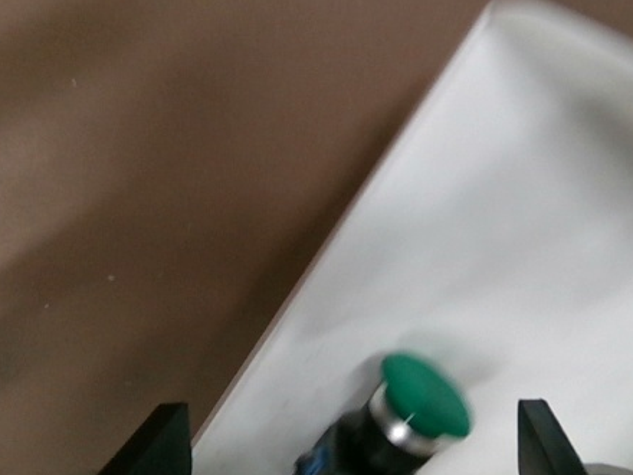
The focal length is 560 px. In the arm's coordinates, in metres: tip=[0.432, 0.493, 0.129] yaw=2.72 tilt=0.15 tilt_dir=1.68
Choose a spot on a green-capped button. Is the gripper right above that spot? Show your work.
Green-capped button: pixel (423, 397)
Spot straight below the gripper: (350, 339)
Error right in the image ≈ 0.023 m
Error up in the image ≈ -0.010 m
Image right, in the arm's axes = (cos(yaw), sin(yaw)) = (cos(2.72), sin(2.72)) = (-0.912, 0.409)
Image up, in the arm's axes = (-sin(yaw), cos(yaw)) = (-0.409, -0.912)
Move = error right × image right + error up × image up = 0.023 × (-0.912, 0.409) + (-0.010) × (-0.409, -0.912) = (-0.017, 0.019) m
Target = tip + move = (0.432, 0.493) + (-0.017, 0.019) = (0.415, 0.512) m
Distance to move = √((-0.017)² + 0.019²) = 0.025 m
Lined up (within 0.02 m)? 0.025 ≥ 0.02, so no
